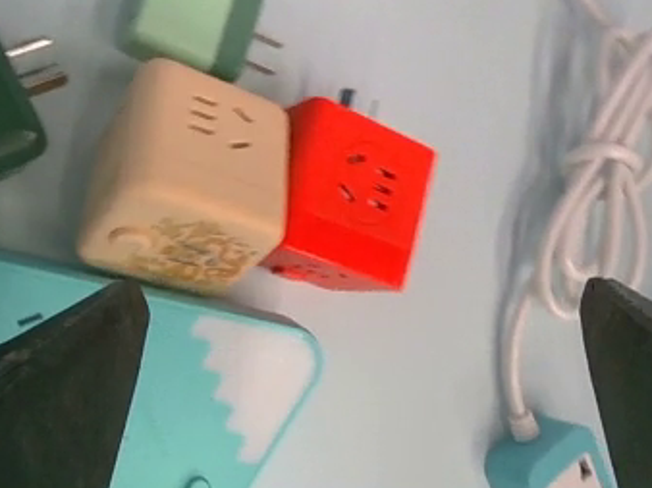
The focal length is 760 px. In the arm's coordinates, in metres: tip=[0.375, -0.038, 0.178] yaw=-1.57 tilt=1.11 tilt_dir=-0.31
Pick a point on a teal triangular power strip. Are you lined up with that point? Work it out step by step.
Teal triangular power strip: pixel (163, 475)
Going straight down, the gripper lands at: (170, 301)
Gap right in the picture ≈ 0.001 m
Gap up in the picture ≈ -0.058 m
Picture right, in the arm's axes = (cos(yaw), sin(yaw)) = (cos(-1.57), sin(-1.57)) = (0.001, -1.000)
Picture up, in the arm's axes = (-sin(yaw), cos(yaw)) = (1.000, 0.001)
Move = gap right · picture right + gap up · picture up = 0.001 · (0.001, -1.000) + (-0.058) · (1.000, 0.001) = (-0.058, -0.001) m
Goal = tip + move = (0.375, -0.038) + (-0.058, -0.001) = (0.317, -0.039) m
Distance to move = √((-0.058)² + (-0.001)²) = 0.058 m
Lined up (within 0.02 m)? 0.058 ≥ 0.02, so no
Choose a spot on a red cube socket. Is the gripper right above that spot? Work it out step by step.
Red cube socket: pixel (350, 195)
Going straight down, the gripper lands at: (170, 301)
Gap right in the picture ≈ 0.062 m
Gap up in the picture ≈ 0.038 m
Picture right, in the arm's axes = (cos(yaw), sin(yaw)) = (cos(-1.57), sin(-1.57)) = (0.001, -1.000)
Picture up, in the arm's axes = (-sin(yaw), cos(yaw)) = (1.000, 0.001)
Move = gap right · picture right + gap up · picture up = 0.062 · (0.001, -1.000) + 0.038 · (1.000, 0.001) = (0.038, -0.062) m
Goal = tip + move = (0.375, -0.038) + (0.038, -0.062) = (0.413, -0.100) m
Distance to move = √(0.038² + (-0.062)²) = 0.073 m
Lined up (within 0.02 m)? 0.073 ≥ 0.02, so no
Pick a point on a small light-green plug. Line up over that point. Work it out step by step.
Small light-green plug: pixel (195, 12)
Going straight down, the gripper lands at: (170, 301)
Gap right in the picture ≈ 0.012 m
Gap up in the picture ≈ 0.110 m
Picture right, in the arm's axes = (cos(yaw), sin(yaw)) = (cos(-1.57), sin(-1.57)) = (0.001, -1.000)
Picture up, in the arm's axes = (-sin(yaw), cos(yaw)) = (1.000, 0.001)
Move = gap right · picture right + gap up · picture up = 0.012 · (0.001, -1.000) + 0.110 · (1.000, 0.001) = (0.110, -0.012) m
Goal = tip + move = (0.375, -0.038) + (0.110, -0.012) = (0.485, -0.050) m
Distance to move = √(0.110² + (-0.012)²) = 0.111 m
Already lined up (within 0.02 m)? 0.111 ≥ 0.02, so no
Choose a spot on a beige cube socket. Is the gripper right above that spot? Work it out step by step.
Beige cube socket: pixel (180, 176)
Going straight down, the gripper lands at: (170, 301)
Gap right in the picture ≈ -0.002 m
Gap up in the picture ≈ 0.040 m
Picture right, in the arm's axes = (cos(yaw), sin(yaw)) = (cos(-1.57), sin(-1.57)) = (0.001, -1.000)
Picture up, in the arm's axes = (-sin(yaw), cos(yaw)) = (1.000, 0.001)
Move = gap right · picture right + gap up · picture up = -0.002 · (0.001, -1.000) + 0.040 · (1.000, 0.001) = (0.040, 0.002) m
Goal = tip + move = (0.375, -0.038) + (0.040, 0.002) = (0.415, -0.036) m
Distance to move = √(0.040² + 0.002²) = 0.040 m
Lined up (within 0.02 m)? 0.040 ≥ 0.02, so no
